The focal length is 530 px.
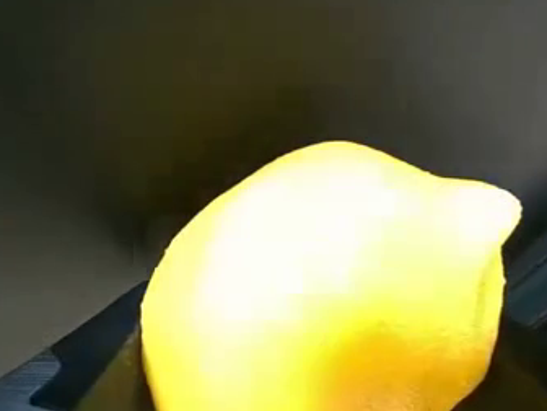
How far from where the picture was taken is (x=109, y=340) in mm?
76

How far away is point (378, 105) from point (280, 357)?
6.0cm

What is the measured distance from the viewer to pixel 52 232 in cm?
10.4

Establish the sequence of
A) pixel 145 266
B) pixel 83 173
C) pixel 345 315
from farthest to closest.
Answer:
pixel 145 266, pixel 83 173, pixel 345 315

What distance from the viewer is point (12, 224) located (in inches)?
3.91

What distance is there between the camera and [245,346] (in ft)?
0.230

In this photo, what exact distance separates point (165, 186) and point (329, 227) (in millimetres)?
46

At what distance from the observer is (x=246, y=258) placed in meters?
0.073

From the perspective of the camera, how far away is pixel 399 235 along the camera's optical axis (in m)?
0.070

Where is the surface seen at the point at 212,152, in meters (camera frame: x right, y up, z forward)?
(-0.012, 0.010, 0.105)

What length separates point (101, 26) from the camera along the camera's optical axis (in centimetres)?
8.2

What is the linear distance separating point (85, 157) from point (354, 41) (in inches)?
2.10

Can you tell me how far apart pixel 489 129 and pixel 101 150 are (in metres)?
0.087

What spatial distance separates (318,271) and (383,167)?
0.019 m

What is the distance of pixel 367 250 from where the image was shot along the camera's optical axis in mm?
70

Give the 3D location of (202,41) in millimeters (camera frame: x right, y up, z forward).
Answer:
(-12, 27, 89)

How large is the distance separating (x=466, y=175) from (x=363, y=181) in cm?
7.1

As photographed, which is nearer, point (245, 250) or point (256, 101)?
point (245, 250)

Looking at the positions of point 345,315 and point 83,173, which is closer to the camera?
point 345,315

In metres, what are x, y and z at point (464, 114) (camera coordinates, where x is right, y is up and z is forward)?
(0.042, 0.020, 0.120)

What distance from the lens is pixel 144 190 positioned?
0.347 ft

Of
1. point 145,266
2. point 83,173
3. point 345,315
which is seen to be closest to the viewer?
point 345,315

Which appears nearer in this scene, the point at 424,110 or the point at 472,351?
the point at 472,351
